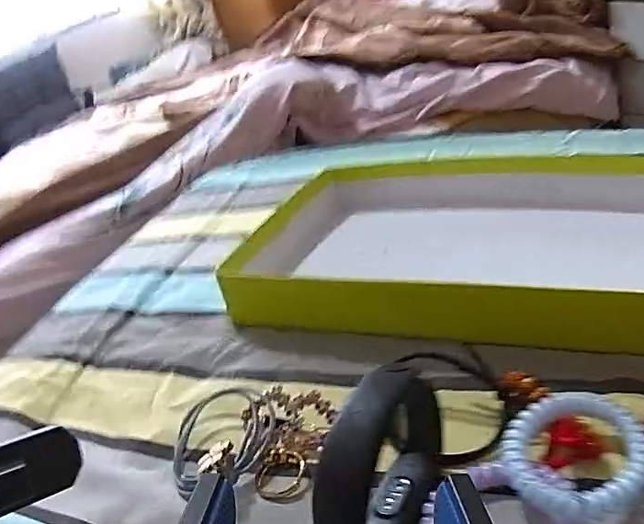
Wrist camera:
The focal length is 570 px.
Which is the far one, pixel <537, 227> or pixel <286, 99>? pixel <286, 99>
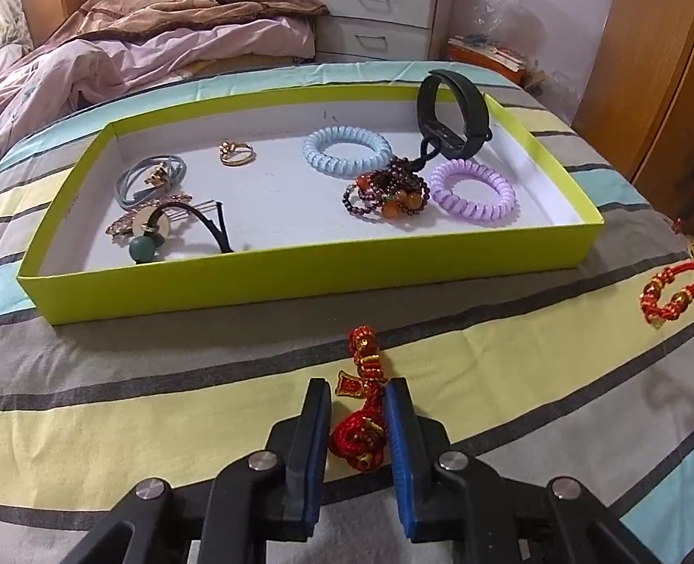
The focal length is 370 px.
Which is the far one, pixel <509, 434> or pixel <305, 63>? pixel <305, 63>
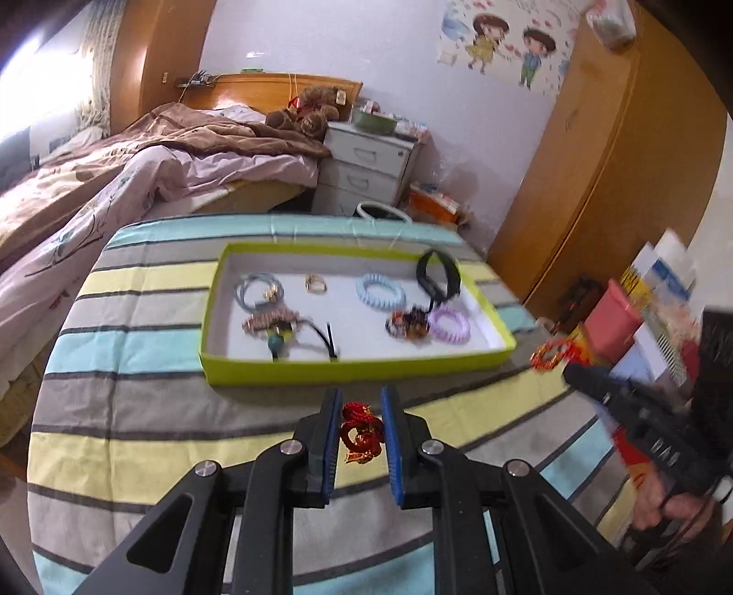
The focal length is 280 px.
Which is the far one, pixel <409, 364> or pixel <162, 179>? pixel <162, 179>
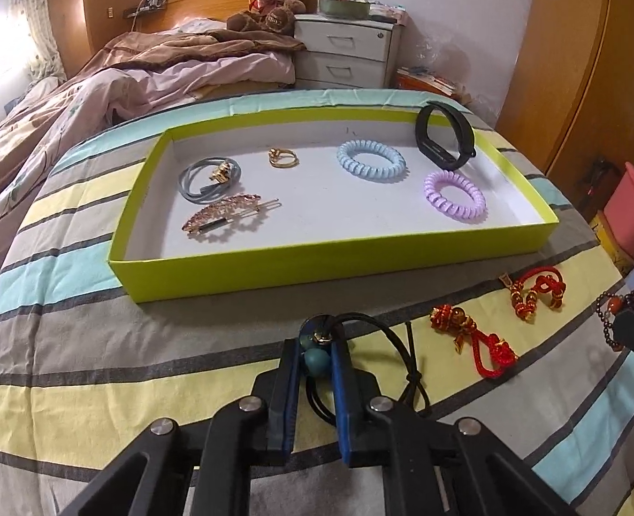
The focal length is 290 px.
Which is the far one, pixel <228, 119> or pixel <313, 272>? pixel <228, 119>
